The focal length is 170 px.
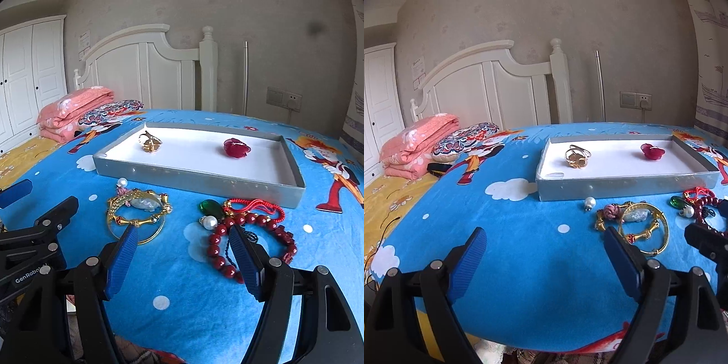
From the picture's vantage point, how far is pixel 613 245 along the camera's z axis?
96 millimetres

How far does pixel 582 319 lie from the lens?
0.309 feet

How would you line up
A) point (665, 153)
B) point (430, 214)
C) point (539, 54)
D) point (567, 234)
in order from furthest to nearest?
point (539, 54) > point (665, 153) > point (430, 214) > point (567, 234)

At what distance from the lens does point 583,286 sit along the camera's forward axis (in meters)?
0.12

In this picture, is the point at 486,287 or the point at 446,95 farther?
the point at 446,95

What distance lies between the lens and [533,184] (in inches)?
10.29

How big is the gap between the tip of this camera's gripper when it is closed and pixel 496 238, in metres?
0.07

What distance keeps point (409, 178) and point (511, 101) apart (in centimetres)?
79.7

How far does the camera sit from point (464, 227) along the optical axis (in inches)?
7.71

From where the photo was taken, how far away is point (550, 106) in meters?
0.88

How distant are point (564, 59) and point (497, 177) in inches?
28.88

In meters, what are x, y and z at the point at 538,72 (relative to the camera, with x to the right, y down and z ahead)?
(-0.041, -0.577, 0.778)

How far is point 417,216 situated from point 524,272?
21.5cm

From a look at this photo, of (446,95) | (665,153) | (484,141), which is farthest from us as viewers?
(446,95)

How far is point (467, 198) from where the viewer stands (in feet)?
0.82

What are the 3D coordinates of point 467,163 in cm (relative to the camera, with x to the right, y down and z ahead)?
(-18.8, -4.6, 38.2)

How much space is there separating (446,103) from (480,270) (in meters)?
1.37

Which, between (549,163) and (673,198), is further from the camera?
(549,163)

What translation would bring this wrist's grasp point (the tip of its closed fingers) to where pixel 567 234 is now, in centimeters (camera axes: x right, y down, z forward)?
(2.2, 1.7, 4.1)

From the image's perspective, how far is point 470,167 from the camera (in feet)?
1.18

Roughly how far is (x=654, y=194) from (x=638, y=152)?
0.442 feet

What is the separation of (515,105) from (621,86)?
60.0 cm

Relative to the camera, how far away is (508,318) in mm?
100

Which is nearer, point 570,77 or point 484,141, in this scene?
point 484,141

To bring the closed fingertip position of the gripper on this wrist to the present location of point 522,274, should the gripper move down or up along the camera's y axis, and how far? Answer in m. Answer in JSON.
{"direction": "down", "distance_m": 0.045}

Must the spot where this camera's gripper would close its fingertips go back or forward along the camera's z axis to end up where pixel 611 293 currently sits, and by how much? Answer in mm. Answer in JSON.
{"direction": "back", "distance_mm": 22}

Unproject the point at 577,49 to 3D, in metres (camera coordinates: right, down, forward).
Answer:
(0.162, -0.690, 0.690)
